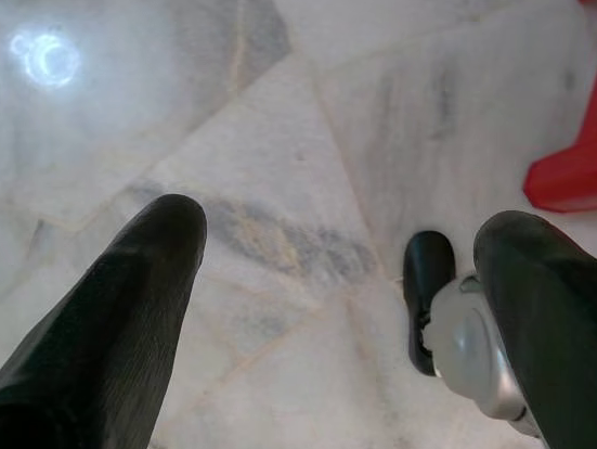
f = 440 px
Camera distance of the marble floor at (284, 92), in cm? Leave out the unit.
62.5
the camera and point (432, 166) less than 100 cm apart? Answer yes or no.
yes
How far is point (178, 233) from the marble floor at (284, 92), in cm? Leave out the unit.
56.9
